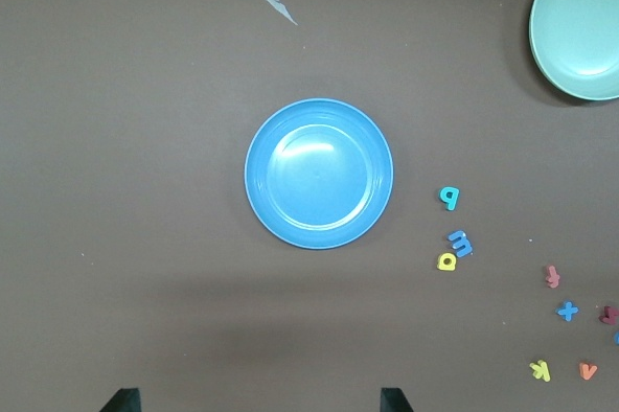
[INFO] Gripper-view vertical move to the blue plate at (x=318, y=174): Up
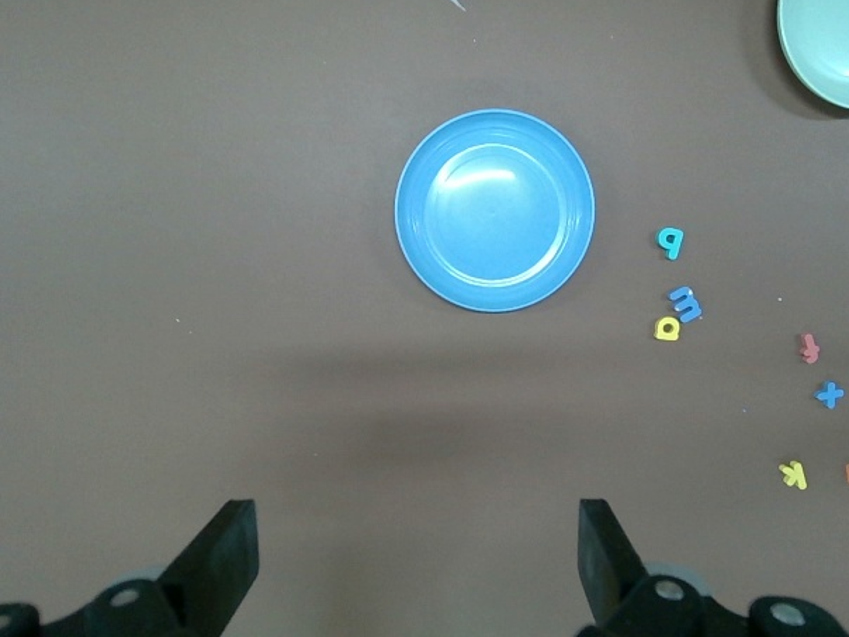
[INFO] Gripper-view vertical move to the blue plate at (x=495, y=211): Up
